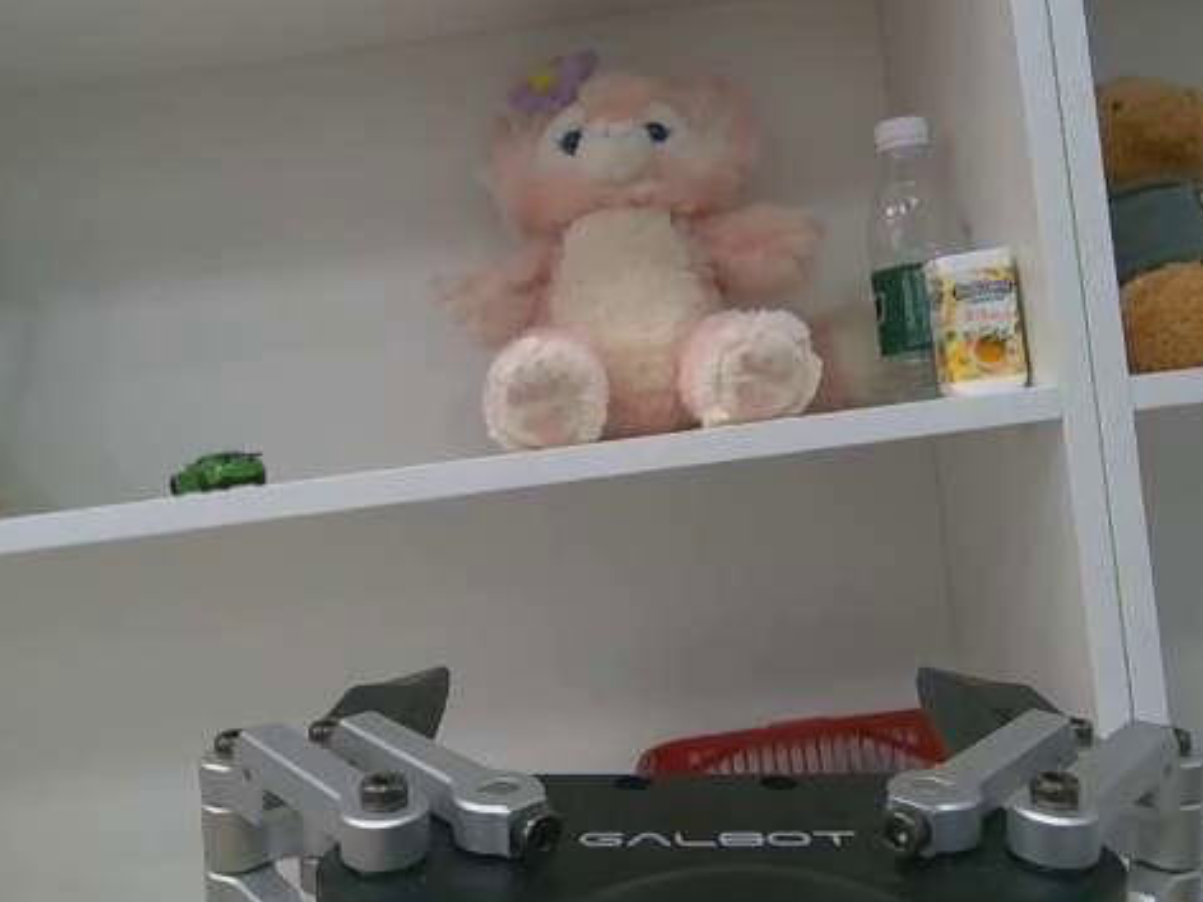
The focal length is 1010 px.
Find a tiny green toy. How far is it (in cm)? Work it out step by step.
Location: (217, 470)
Edges: (173, 477), (264, 465)
Size in the image = √((264 - 173)² + (477 - 465)²) = 92 px
Real size ≈ 6.0 cm
Depth = focal length × real size / size in the image = 1010 × 6.0 / 92 = 65.9 cm
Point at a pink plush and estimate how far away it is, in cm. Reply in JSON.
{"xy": [633, 322], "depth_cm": 61.7}
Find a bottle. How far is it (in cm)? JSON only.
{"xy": [911, 228], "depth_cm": 62.2}
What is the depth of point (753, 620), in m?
0.77
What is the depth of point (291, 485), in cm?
52.6
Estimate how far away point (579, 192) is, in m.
0.65
